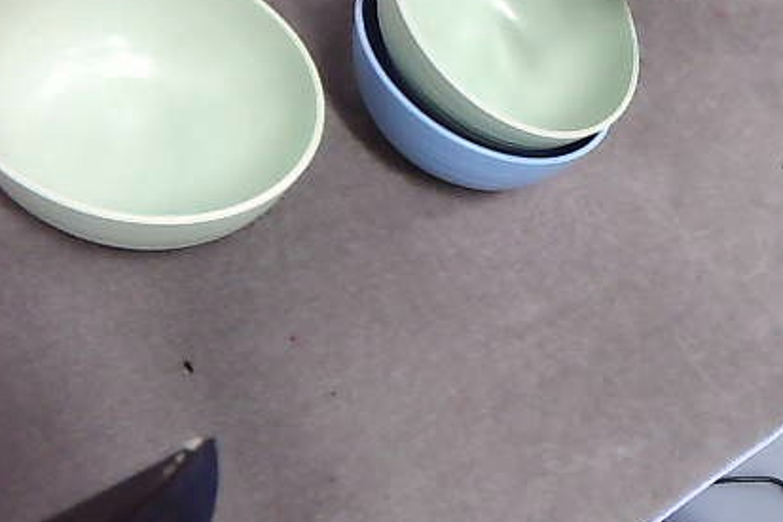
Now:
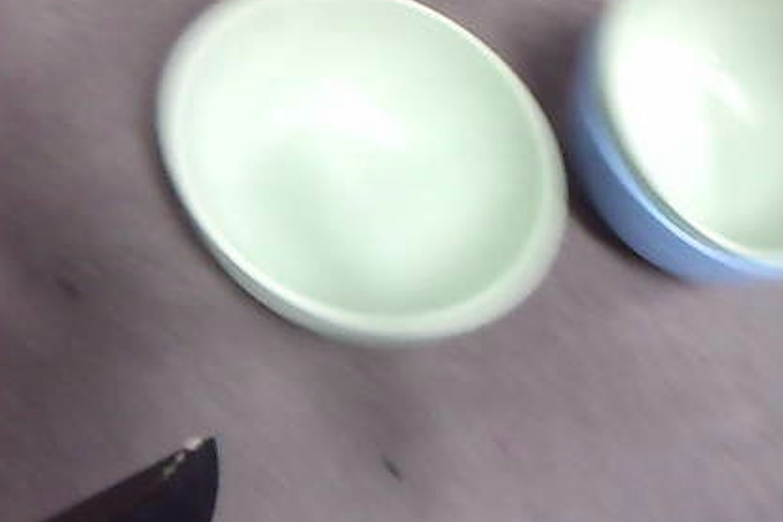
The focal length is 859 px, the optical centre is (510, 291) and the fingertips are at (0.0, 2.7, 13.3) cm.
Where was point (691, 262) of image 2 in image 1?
[478, 169]
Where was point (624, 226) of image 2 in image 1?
[413, 147]
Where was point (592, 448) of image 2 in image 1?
[387, 342]
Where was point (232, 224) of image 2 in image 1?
[21, 162]
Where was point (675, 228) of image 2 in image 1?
[462, 139]
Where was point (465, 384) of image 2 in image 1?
[259, 292]
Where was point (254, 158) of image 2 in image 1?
[39, 105]
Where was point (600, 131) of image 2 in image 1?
[381, 62]
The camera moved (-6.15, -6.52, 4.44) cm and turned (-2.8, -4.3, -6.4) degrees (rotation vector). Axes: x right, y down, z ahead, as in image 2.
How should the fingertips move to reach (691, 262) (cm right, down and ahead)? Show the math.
Match in image 1: (478, 169)
Lens distortion: small
With the camera's turn undone = (478, 169) rotated by (2.8, 4.3, 6.4) degrees = (559, 127)
Parallax in y = 127 - 262 = -135 px
Pixels from centre = 127 - 291 = -164 px
Depth = (focal length × move down - pixels from centre × move ahead) / parallax = (859 × (-6.52) - (-164) × 4.44) / (-135) = (-5600.68 - (-728.16)) / (-135) = -4872.52 / (-135) = 36.1 cm
Right of the camera = (x - centre x) × depth / focal length = (691 - 510) × 36.1 / 859 = 7.6 cm
Down from the camera = (y - centre y) × depth / focal length = (262 - 291) × 36.1 / 859 = -1.2 cm
From the fingertips = (right, down, depth) - fingertips = (7.6, -1.2, 36.1) - (0.0, 2.7, 13.3) = (7.6, -3.9, 22.8) cm
Would closing now pinch that exact spot? no
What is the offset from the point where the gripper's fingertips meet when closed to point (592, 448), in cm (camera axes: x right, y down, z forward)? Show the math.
Match in image 1: (387, 342)
Lens distortion: small
With the camera's turn undone = (387, 342) rotated by (2.8, 4.3, 6.4) degrees = (450, 289)
Parallax in y = 289 - 448 = -159 px
Pixels from centre = 289 - 291 = -2 px
Depth = (focal length × move down - pixels from centre × move ahead) / parallax = (859 × (-6.52) - (-2) × 4.44) / (-159) = (-5600.68 - (-8.88)) / (-159) = -5591.8 / (-159) = 35.2 cm
Right of the camera = (x - centre x) × depth / focal length = (592 - 510) × 35.2 / 859 = 3.4 cm
Down from the camera = (y - centre y) × depth / focal length = (448 - 291) × 35.2 / 859 = 6.4 cm
From the fingertips = (right, down, depth) - fingertips = (3.4, 6.4, 35.2) - (0.0, 2.7, 13.3) = (3.4, 3.7, 21.9) cm
Would closing now pinch that exact spot? no
